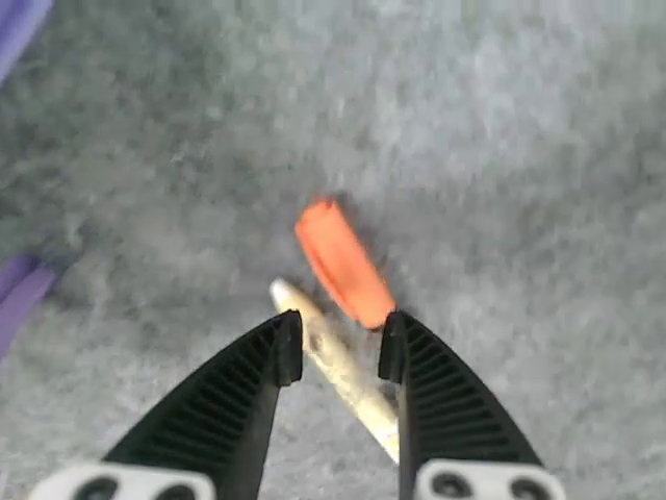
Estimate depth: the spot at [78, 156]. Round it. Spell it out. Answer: fourteen centimetres
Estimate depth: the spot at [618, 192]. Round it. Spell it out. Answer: fourteen centimetres
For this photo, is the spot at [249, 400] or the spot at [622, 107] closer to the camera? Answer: the spot at [249, 400]
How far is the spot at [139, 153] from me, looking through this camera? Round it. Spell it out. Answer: thirteen centimetres
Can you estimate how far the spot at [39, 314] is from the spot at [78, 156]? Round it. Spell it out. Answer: six centimetres
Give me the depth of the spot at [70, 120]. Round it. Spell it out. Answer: thirteen centimetres
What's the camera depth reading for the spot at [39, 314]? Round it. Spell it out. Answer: sixteen centimetres
